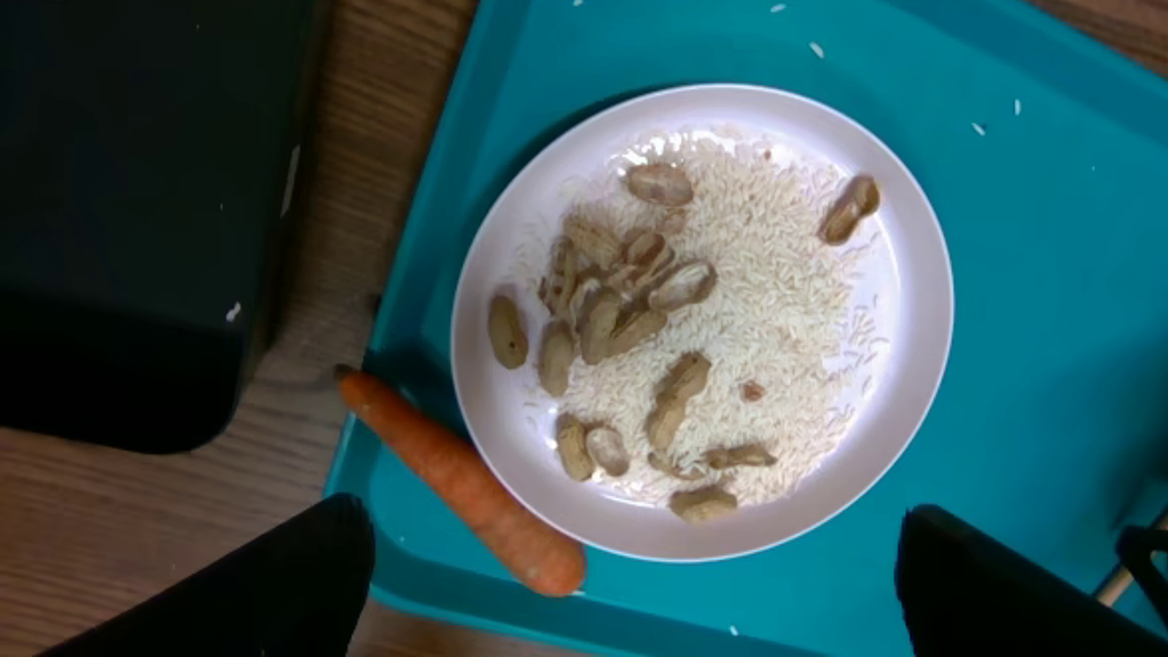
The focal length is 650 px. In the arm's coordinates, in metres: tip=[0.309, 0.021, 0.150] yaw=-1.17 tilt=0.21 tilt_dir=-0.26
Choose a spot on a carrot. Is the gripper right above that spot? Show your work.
Carrot: pixel (537, 550)
Where the gripper would land: (583, 282)
Offset right in the picture ~ -0.019 m
Offset up in the picture ~ -0.103 m
Picture right, in the arm's axes = (cos(yaw), sin(yaw)) = (cos(-1.17), sin(-1.17)) = (0.390, -0.921)
Picture up, in the arm's axes = (-sin(yaw), cos(yaw)) = (0.921, 0.390)
Move = offset right * picture right + offset up * picture up = -0.019 * (0.390, -0.921) + (-0.103) * (0.921, 0.390) = (-0.102, -0.023) m
Goal = tip + move = (0.309, 0.021) + (-0.102, -0.023) = (0.207, -0.002) m
Length of the move = sqrt((-0.102)**2 + (-0.023)**2) = 0.105 m
Lined up (within 0.02 m)? 0.105 >= 0.02, so no
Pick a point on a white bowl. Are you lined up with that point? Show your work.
White bowl: pixel (628, 528)
Where the gripper would land: (583, 282)
Offset right in the picture ~ 0.017 m
Offset up in the picture ~ -0.105 m
Picture right, in the arm's axes = (cos(yaw), sin(yaw)) = (cos(-1.17), sin(-1.17)) = (0.390, -0.921)
Picture up, in the arm's axes = (-sin(yaw), cos(yaw)) = (0.921, 0.390)
Move = offset right * picture right + offset up * picture up = 0.017 * (0.390, -0.921) + (-0.105) * (0.921, 0.390) = (-0.090, -0.057) m
Goal = tip + move = (0.309, 0.021) + (-0.090, -0.057) = (0.219, -0.036) m
Length of the move = sqrt((-0.090)**2 + (-0.057)**2) = 0.107 m
Lined up (within 0.02 m)? 0.107 >= 0.02, so no
